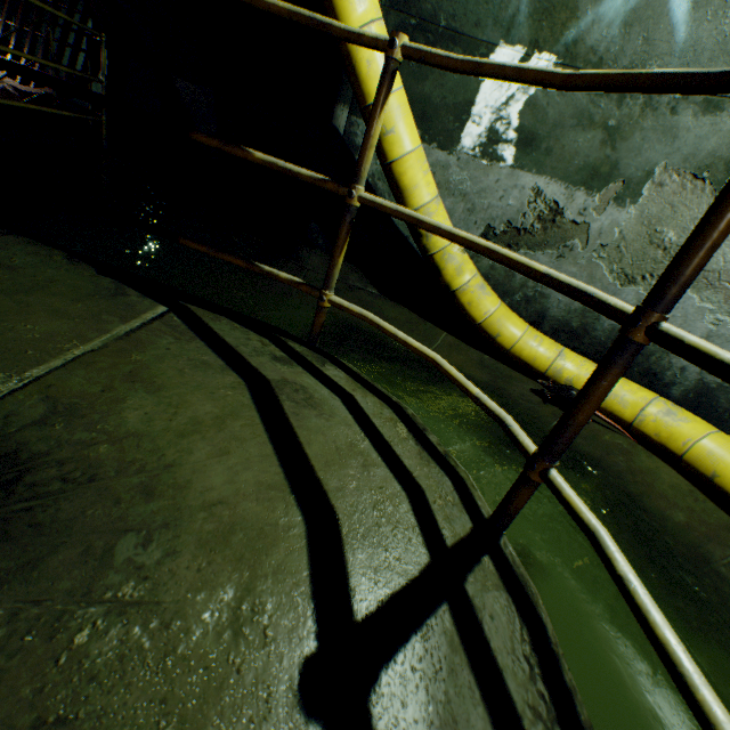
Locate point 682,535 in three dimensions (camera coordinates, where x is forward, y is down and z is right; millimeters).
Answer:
(2793, 1305, 2431)

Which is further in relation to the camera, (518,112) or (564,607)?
(518,112)

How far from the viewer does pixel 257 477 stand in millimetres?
1025

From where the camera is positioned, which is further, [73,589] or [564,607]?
[564,607]

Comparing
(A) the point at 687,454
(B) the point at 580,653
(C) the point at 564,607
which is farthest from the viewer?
(A) the point at 687,454

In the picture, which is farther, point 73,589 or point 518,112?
point 518,112

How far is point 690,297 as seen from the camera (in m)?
3.40

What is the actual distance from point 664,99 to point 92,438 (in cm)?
482

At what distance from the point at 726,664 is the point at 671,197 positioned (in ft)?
11.8

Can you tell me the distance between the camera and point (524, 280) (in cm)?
430

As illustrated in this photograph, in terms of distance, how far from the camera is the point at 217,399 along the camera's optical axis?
1.25 m

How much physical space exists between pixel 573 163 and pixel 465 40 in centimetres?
163

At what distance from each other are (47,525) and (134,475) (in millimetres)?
186

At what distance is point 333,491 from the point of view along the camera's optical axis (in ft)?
3.51

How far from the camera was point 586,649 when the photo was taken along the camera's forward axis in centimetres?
198

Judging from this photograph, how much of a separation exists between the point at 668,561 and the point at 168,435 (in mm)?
3330

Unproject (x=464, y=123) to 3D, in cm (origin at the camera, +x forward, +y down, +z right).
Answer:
(397, -262, 109)

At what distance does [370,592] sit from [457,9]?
191 inches

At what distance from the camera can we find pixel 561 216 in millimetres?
3943

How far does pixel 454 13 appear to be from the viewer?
3.54 m

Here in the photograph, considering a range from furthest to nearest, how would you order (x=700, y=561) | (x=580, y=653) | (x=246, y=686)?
(x=700, y=561) > (x=580, y=653) > (x=246, y=686)

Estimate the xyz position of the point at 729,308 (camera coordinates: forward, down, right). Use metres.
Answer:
(3.19, -0.49, 3.19)

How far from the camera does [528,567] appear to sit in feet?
7.66
